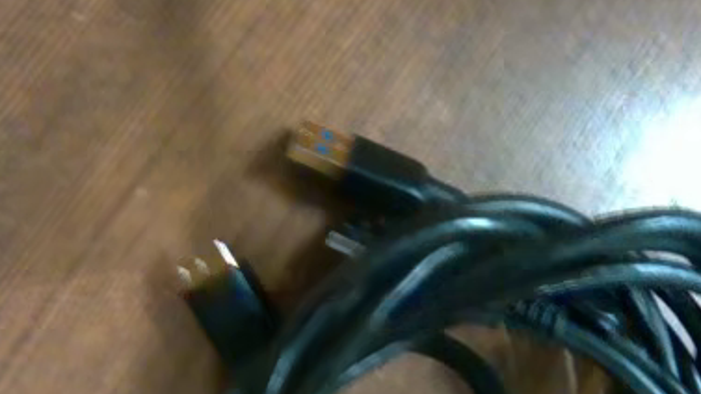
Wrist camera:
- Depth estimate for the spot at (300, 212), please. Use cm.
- Estimated at 14.4 cm.
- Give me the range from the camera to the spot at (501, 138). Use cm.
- Roughly 15.2 cm.
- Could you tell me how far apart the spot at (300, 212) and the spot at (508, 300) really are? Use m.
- About 0.055 m, straight-line.
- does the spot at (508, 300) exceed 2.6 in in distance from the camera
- Yes.
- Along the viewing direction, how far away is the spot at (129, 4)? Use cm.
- About 14.5 cm.
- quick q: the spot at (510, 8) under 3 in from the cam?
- No.
